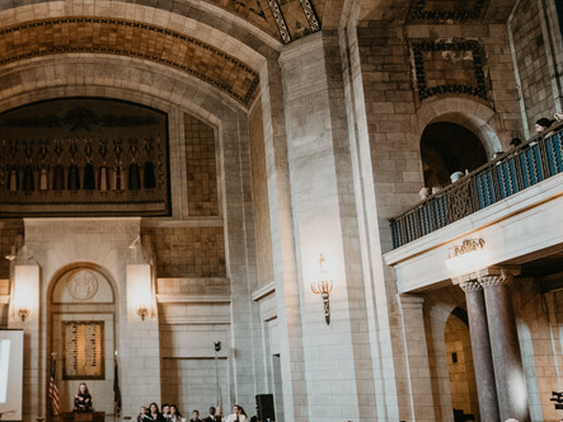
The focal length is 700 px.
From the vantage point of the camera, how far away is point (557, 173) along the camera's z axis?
8.88 meters

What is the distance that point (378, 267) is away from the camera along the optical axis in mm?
12325

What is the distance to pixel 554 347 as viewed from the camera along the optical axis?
12.8 m

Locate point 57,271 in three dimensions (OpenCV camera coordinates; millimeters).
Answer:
(-5374, 1450, 16192)

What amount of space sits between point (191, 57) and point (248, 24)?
115 inches

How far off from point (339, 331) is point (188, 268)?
593cm

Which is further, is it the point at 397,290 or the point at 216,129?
the point at 216,129

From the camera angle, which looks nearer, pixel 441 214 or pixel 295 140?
pixel 441 214

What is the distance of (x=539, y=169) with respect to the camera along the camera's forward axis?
933cm

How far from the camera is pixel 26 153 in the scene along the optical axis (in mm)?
17268

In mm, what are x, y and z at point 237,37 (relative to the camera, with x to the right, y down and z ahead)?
(-974, -3499, 14510)

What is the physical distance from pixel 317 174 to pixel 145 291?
18.5ft

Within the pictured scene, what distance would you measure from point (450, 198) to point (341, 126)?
2.90 m

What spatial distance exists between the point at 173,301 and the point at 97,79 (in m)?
6.05

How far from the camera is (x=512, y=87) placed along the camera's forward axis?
13994 mm

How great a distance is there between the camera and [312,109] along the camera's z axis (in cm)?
1352

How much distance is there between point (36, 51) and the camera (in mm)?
16402

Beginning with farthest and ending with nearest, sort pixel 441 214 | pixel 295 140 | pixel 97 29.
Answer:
pixel 97 29 > pixel 295 140 > pixel 441 214

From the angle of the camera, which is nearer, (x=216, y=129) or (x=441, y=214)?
(x=441, y=214)

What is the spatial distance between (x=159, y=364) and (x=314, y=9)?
27.8ft

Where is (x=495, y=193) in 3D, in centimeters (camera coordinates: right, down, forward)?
(261, -20, 1011)

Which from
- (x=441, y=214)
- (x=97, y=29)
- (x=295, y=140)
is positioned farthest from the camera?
(x=97, y=29)

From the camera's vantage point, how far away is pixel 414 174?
1274 cm
